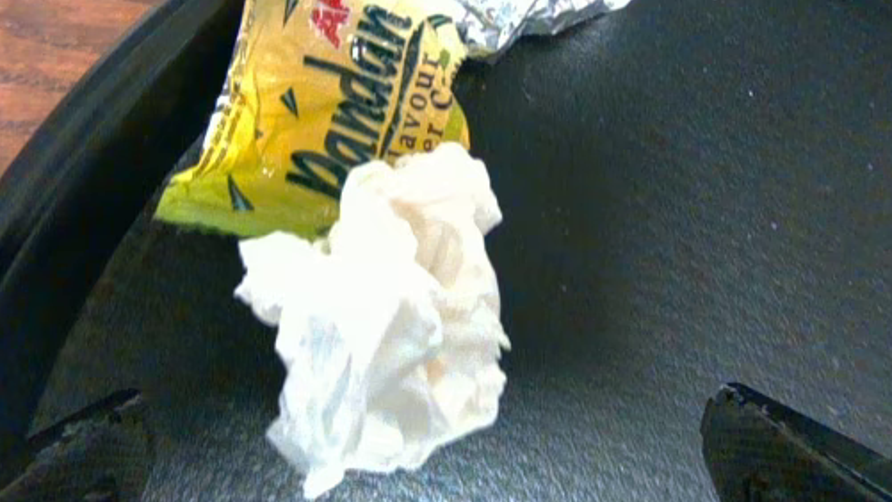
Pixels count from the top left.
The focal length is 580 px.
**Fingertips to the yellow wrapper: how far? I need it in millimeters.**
I estimate 56 millimeters.

